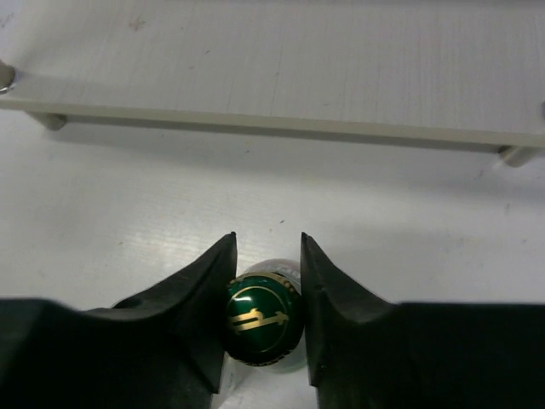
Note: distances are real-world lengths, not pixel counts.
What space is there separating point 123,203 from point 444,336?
0.331 metres

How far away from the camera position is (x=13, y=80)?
0.293 m

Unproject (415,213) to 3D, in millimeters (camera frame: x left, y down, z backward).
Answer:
(-118, 9, -289)

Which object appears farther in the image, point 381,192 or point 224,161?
point 224,161

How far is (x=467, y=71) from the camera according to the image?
0.837 feet

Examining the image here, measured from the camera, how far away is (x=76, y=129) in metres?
0.350

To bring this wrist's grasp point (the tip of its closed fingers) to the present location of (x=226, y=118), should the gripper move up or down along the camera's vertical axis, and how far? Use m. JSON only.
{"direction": "up", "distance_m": 0.087}

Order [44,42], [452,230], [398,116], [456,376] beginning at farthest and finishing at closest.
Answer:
[44,42]
[452,230]
[398,116]
[456,376]

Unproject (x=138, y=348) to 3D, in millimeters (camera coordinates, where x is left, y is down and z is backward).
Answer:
(22, 23, -52)

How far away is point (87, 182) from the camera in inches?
12.95

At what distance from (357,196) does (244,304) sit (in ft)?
0.700

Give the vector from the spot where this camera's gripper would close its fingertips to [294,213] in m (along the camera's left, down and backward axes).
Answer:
(-0.018, -0.009, -0.150)

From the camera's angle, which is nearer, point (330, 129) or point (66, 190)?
point (330, 129)

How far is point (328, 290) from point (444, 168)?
10.24 inches

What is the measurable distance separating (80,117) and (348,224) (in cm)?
30.1

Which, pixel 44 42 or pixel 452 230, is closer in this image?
pixel 452 230

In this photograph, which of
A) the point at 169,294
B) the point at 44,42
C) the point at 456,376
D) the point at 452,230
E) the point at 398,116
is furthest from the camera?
the point at 44,42

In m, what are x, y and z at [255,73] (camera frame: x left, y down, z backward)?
(0.020, -0.105, -0.273)

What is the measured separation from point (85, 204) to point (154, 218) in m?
0.074

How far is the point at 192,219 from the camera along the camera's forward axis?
30.7cm

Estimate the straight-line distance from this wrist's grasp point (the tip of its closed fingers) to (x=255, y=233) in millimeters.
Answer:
149

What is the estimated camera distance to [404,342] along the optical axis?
3.2 cm

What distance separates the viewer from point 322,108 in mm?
259

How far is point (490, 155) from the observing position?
29.9cm

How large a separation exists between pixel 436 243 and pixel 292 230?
12.2 centimetres

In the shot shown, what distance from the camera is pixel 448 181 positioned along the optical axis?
0.296 m

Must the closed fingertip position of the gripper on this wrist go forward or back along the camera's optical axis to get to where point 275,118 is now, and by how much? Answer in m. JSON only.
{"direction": "forward", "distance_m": 0.114}
